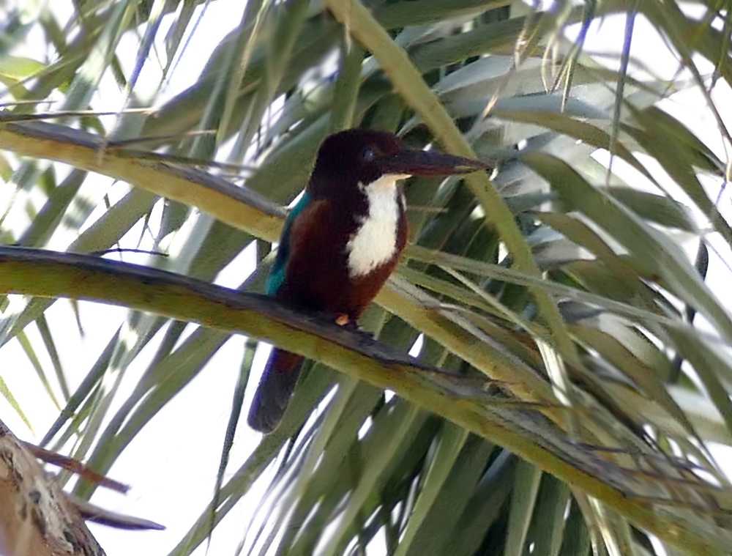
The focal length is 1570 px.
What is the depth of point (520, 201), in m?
0.873
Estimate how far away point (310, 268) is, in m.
0.904
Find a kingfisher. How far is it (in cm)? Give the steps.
Pixel: (342, 241)
Edge pixels: (250, 425), (395, 135)
Size in pixels = sqrt((395 - 250)^2 + (425 - 135)^2) = 324 px
True size ≈ 18.7 cm
Distance = focal length * true size / size in pixels = 1570 * 18.7 / 324 = 90.6 cm
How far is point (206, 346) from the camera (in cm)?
80.5
